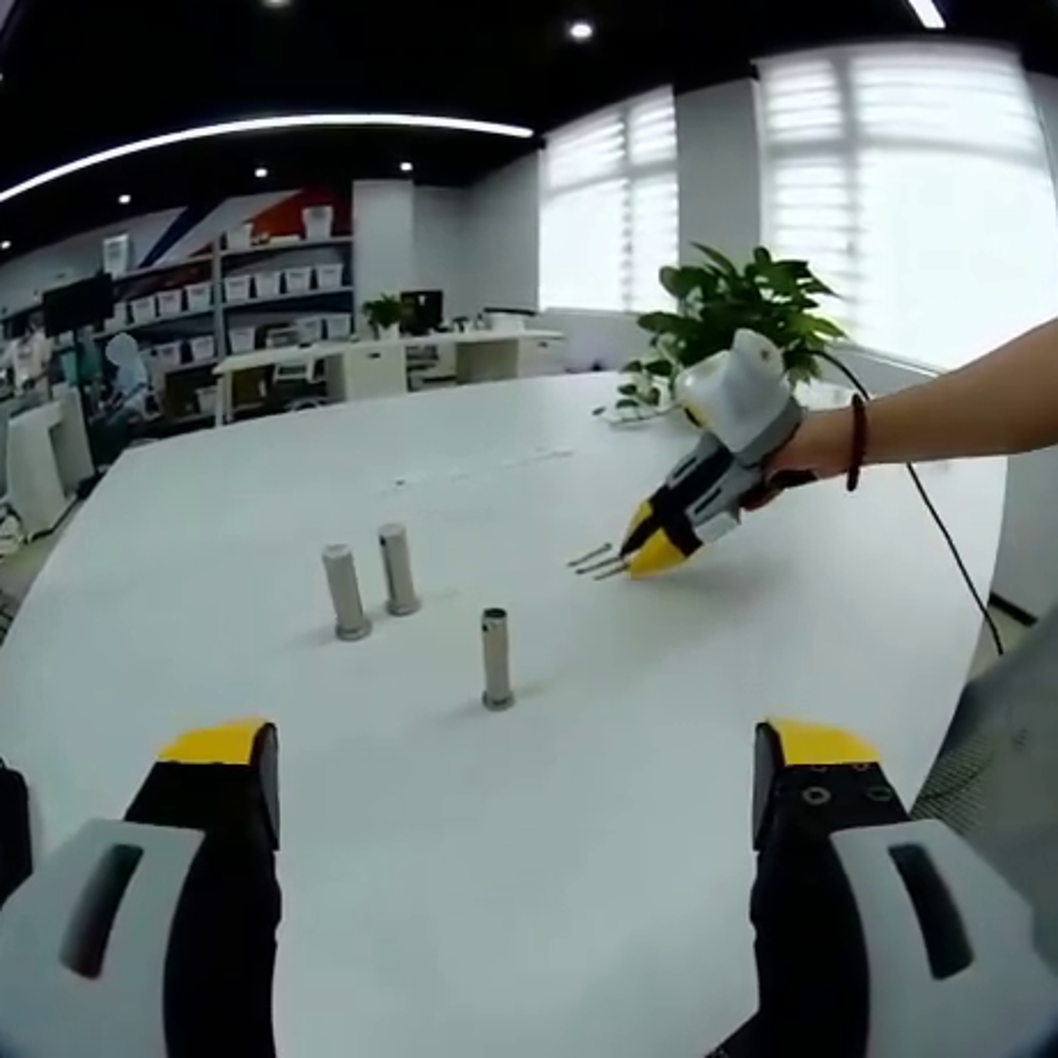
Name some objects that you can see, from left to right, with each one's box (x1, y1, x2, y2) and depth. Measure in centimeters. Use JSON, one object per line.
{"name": "white storage bin", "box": [186, 282, 213, 312], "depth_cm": 389.7}
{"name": "white desk", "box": [213, 330, 565, 425], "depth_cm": 294.4}
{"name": "white storage bin", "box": [223, 275, 252, 303], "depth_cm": 406.9}
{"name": "white storage bin", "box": [282, 266, 312, 294], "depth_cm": 436.1}
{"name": "white storage bin", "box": [303, 204, 333, 241], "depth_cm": 427.4}
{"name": "white storage bin", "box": [314, 262, 344, 289], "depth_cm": 450.3}
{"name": "metal cylinder", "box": [324, 544, 372, 640], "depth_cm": 31.6}
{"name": "metal cylinder", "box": [379, 523, 420, 617], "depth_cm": 34.4}
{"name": "metal cylinder", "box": [482, 608, 514, 711], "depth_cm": 26.1}
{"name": "green potted plant", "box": [615, 243, 845, 415], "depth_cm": 80.2}

